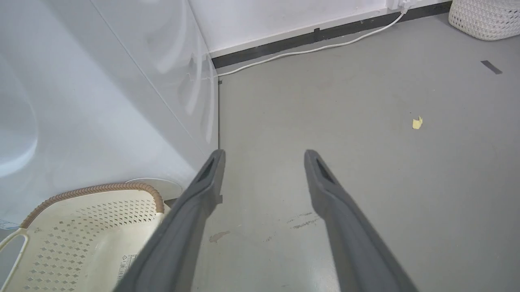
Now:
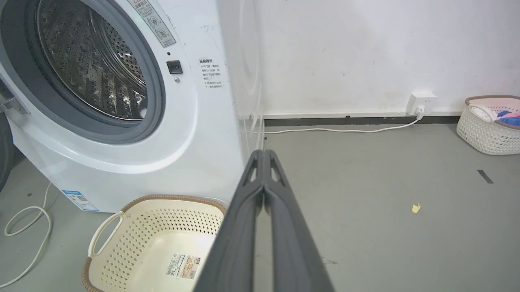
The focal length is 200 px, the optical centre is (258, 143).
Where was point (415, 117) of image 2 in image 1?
[398, 12]
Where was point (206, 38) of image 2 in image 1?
out of view
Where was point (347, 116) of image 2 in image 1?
[317, 29]
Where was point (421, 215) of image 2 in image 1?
[425, 131]
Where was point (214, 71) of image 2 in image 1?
out of view
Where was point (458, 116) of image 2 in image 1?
[449, 1]
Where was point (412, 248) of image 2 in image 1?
[421, 174]
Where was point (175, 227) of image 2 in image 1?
[118, 222]
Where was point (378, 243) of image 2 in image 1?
[377, 178]
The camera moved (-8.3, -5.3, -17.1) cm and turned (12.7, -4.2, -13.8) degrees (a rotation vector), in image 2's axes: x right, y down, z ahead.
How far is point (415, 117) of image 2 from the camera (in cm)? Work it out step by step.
In image 1: (398, 12)
Lens distortion: too large to triangulate
Depth by eye: about 87.3 cm
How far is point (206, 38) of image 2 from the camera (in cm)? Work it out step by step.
In image 1: out of view, so can't triangulate
Depth by eye: about 28.7 cm
